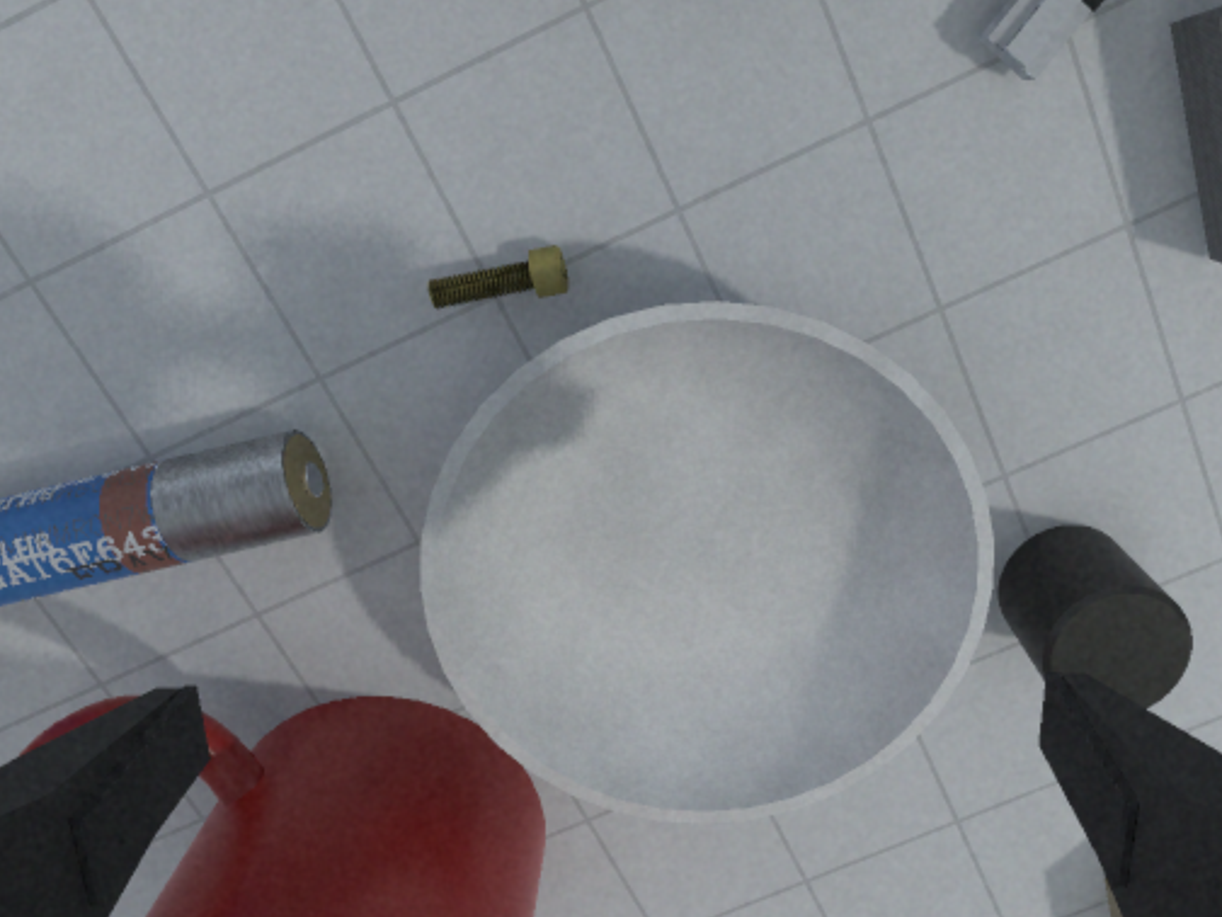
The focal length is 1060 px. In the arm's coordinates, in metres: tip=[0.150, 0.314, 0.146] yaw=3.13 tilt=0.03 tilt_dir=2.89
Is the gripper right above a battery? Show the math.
Battery: at (134, 520)
Going straight down, the gripper lands at: (640, 483)
Gap right in the picture ≈ -0.095 m
Gap up in the picture ≈ 0.001 m
Picture right, in the arm's axes = (cos(yaw), sin(yaw)) = (cos(3.13), sin(3.13)) = (-1.000, 0.012)
Picture up, in the arm's axes = (-sin(yaw), cos(yaw)) = (-0.012, -1.000)
Move = gap right * picture right + gap up * picture up = -0.095 * (-1.000, 0.012) + 0.001 * (-0.012, -1.000) = (0.095, -0.002) m
New position = tip + move = (0.150, 0.314) + (0.095, -0.002) = (0.245, 0.312) m
Length of the move = sqrt(0.095^2 + (-0.002)^2) = 0.095 m
Lined up (within 0.02 m)? 0.095 >= 0.02, so no
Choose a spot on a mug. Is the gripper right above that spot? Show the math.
Mug: at (345, 850)
Going straight down, the gripper lands at: (640, 483)
Gap right in the picture ≈ -0.053 m
Gap up in the picture ≈ -0.053 m
Picture right, in the arm's axes = (cos(yaw), sin(yaw)) = (cos(3.13), sin(3.13)) = (-1.000, 0.012)
Picture up, in the arm's axes = (-sin(yaw), cos(yaw)) = (-0.012, -1.000)
Move = gap right * picture right + gap up * picture up = -0.053 * (-1.000, 0.012) + (-0.053) * (-0.012, -1.000) = (0.054, 0.052) m
New position = tip + move = (0.150, 0.314) + (0.054, 0.052) = (0.204, 0.366) m
Length of the move = sqrt(0.054^2 + 0.052^2) = 0.075 m
Lined up (within 0.02 m)? 0.075 >= 0.02, so no
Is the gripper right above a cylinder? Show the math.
Cylinder: at (1094, 614)
Going straight down, the gripper lands at: (640, 483)
Gap right in the picture ≈ 0.087 m
Gap up in the picture ≈ -0.018 m
Picture right, in the arm's axes = (cos(yaw), sin(yaw)) = (cos(3.13), sin(3.13)) = (-1.000, 0.012)
Picture up, in the arm's axes = (-sin(yaw), cos(yaw)) = (-0.012, -1.000)
Move = gap right * picture right + gap up * picture up = 0.087 * (-1.000, 0.012) + (-0.018) * (-0.012, -1.000) = (-0.087, 0.019) m
New position = tip + move = (0.150, 0.314) + (-0.087, 0.019) = (0.063, 0.333) m
Length of the move = sqrt((-0.087)^2 + 0.019^2) = 0.089 m
Lined up (within 0.02 m)? 0.089 >= 0.02, so no
